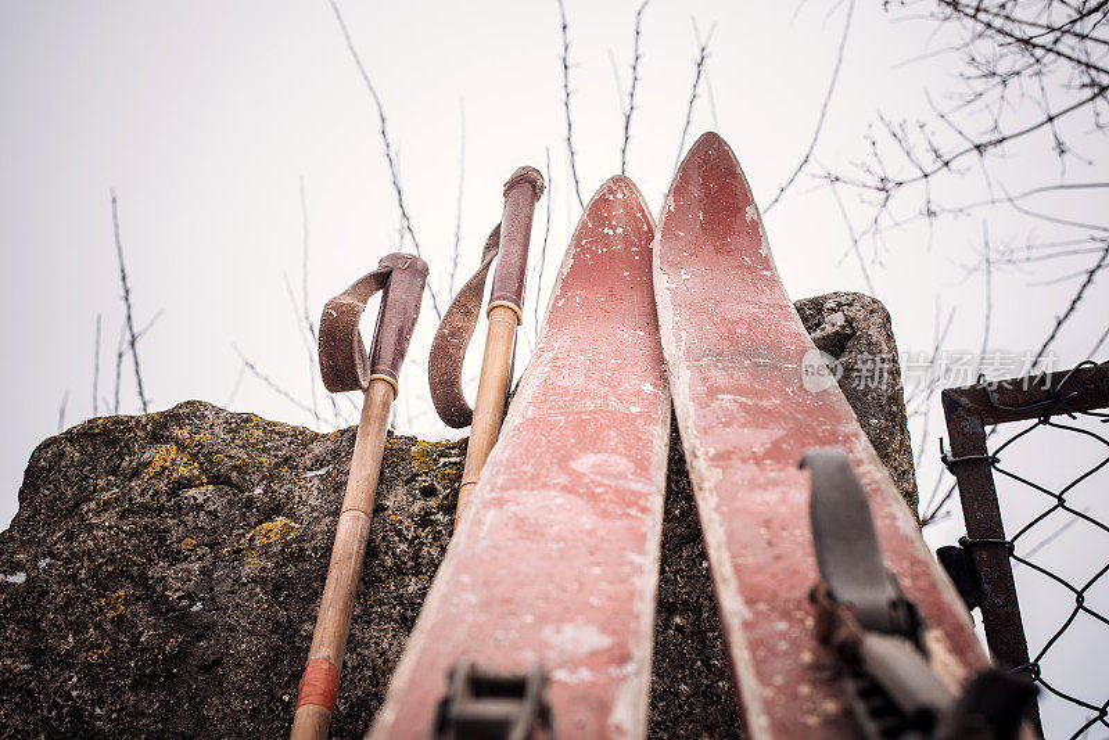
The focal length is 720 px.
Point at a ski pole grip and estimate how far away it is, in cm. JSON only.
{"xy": [516, 239], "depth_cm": 50.8}
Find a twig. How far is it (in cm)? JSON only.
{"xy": [305, 308], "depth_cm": 82.6}
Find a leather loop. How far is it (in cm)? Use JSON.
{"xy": [458, 341], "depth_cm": 48.4}
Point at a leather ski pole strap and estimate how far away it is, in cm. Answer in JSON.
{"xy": [474, 291], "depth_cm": 50.1}
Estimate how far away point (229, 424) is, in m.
0.446
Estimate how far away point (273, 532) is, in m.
0.401
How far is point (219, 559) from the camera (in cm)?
39.2
